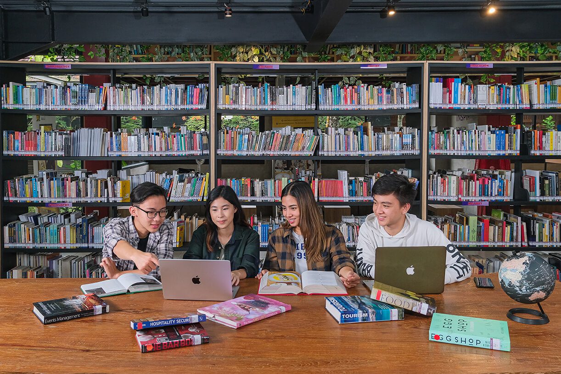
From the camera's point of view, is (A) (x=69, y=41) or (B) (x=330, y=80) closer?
(A) (x=69, y=41)

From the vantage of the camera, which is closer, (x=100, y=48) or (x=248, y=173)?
(x=100, y=48)

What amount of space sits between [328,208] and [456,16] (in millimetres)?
2444

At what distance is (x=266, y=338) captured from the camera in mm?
1826

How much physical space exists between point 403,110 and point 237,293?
3104 mm

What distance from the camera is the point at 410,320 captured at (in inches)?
79.2

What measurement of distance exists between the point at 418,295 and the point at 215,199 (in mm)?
1351

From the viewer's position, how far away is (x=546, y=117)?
9859 millimetres

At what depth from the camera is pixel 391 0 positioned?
4617 millimetres

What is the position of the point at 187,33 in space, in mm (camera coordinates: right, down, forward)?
(-980, -1630, 4992)

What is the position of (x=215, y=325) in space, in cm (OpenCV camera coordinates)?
(-27, 57, 195)

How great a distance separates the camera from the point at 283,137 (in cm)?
478

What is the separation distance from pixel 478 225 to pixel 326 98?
2042 millimetres

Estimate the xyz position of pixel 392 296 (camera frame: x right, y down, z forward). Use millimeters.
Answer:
(494, 483, 2072)

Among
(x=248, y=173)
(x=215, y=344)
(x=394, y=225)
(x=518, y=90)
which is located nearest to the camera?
(x=215, y=344)

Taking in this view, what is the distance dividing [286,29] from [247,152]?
1395 millimetres

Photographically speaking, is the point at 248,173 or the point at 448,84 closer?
the point at 448,84

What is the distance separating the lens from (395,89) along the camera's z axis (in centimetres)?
477

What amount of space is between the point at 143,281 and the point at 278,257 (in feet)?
2.91

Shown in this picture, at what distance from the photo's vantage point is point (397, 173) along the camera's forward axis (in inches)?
189

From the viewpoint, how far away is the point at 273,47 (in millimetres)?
5375

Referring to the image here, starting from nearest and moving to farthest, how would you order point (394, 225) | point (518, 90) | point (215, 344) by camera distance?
1. point (215, 344)
2. point (394, 225)
3. point (518, 90)

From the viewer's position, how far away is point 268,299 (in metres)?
2.23
